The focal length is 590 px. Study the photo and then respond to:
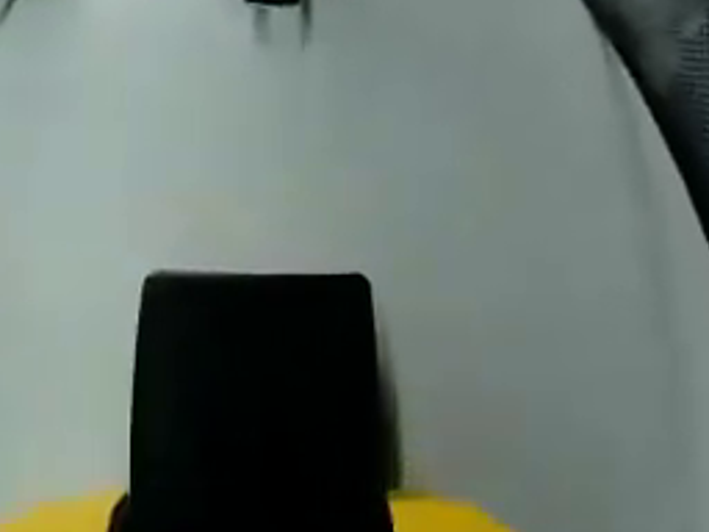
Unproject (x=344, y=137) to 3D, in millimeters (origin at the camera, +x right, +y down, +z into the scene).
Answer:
(-3, -40, 182)

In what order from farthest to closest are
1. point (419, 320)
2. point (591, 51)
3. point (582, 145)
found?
point (591, 51), point (582, 145), point (419, 320)

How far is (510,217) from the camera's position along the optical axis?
0.176 meters

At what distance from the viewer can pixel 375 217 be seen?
0.170 metres

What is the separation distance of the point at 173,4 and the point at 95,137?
7.2cm

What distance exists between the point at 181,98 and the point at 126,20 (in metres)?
0.051

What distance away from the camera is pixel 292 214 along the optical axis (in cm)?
16.7

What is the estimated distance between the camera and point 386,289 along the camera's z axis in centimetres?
16.0

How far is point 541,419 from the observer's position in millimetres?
148

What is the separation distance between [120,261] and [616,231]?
0.505ft

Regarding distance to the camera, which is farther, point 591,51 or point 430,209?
point 591,51

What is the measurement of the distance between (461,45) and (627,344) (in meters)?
0.125

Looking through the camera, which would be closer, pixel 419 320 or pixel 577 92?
pixel 419 320

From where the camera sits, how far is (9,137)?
0.166 m

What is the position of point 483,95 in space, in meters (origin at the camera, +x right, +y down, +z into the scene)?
(0.048, -0.059, 0.200)

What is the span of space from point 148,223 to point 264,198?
0.113ft

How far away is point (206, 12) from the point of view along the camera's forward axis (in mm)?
204

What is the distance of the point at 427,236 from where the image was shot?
169mm

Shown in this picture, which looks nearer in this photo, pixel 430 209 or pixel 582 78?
pixel 430 209

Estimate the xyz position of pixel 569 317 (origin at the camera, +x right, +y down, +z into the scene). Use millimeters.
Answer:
(63, 16, 163)

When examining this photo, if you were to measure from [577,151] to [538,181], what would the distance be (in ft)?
0.080

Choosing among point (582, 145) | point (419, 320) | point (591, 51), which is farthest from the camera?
point (591, 51)

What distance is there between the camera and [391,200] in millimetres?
173
